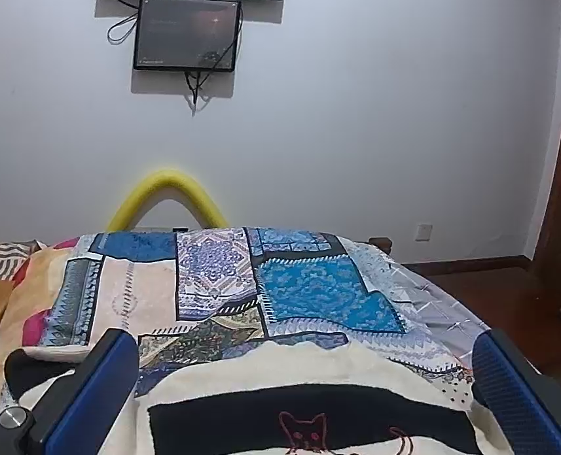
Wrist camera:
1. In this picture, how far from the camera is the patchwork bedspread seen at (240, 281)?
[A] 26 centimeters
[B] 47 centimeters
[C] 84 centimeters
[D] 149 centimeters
[C]
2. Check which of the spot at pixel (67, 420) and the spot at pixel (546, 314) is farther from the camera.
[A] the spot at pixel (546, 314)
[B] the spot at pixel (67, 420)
[A]
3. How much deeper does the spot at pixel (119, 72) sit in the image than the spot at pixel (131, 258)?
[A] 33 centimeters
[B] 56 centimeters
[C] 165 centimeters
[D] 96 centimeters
[B]
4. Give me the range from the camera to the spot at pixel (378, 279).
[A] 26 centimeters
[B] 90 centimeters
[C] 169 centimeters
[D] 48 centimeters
[B]
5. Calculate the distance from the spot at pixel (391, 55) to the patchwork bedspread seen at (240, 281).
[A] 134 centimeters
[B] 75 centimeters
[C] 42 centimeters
[A]
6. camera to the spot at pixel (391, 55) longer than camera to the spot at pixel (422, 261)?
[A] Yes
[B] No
[B]
